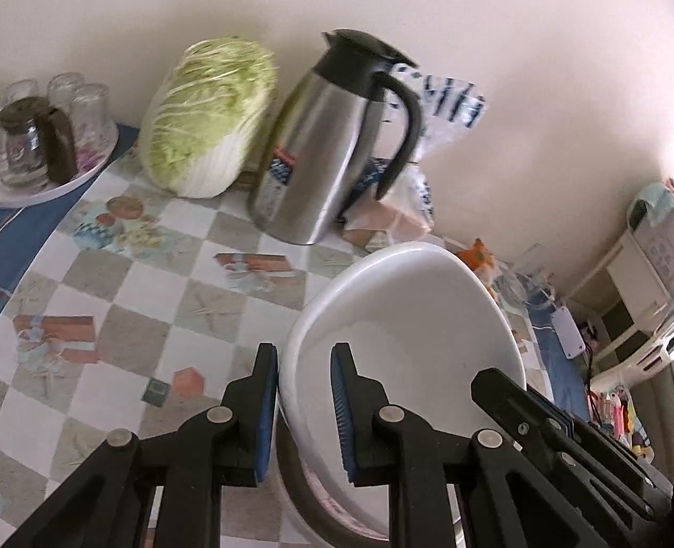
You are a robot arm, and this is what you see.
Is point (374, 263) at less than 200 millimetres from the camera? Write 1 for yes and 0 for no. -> 1
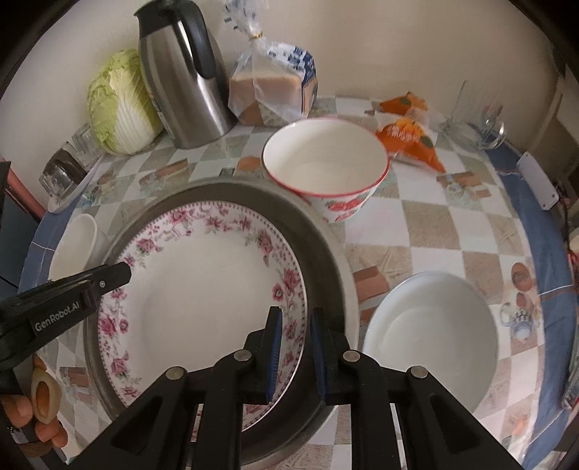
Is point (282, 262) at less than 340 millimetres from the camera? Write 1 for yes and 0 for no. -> 1
